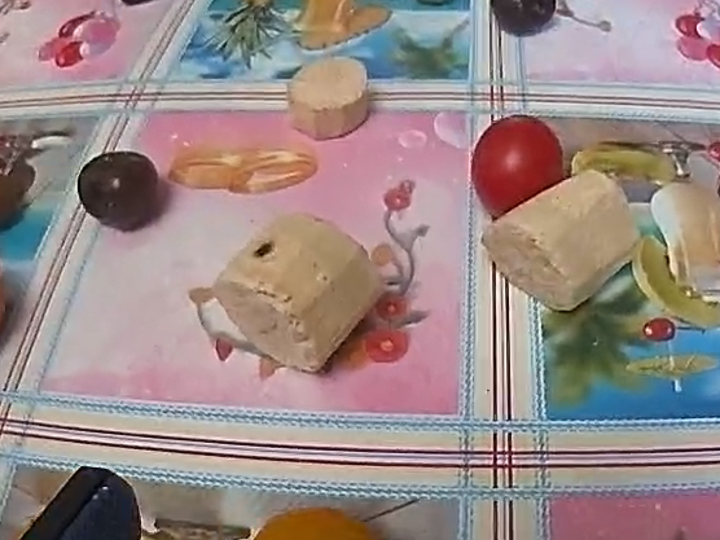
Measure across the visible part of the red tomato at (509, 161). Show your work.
Real span ~ 3.0 cm
Opposite edges: (471, 184), (556, 135)
Span in pixels = sqrt((556 - 471)**2 + (184 - 135)**2) = 98 px
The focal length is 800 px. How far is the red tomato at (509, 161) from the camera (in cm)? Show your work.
Depth = focal length * real span / span in pixels = 800 * 3.0 / 98 = 24.5 cm
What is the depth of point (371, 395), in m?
0.211
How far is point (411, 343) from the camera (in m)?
0.224
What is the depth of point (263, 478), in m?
0.193
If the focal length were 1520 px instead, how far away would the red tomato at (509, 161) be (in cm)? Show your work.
Depth = focal length * real span / span in pixels = 1520 * 3.0 / 98 = 46.5 cm
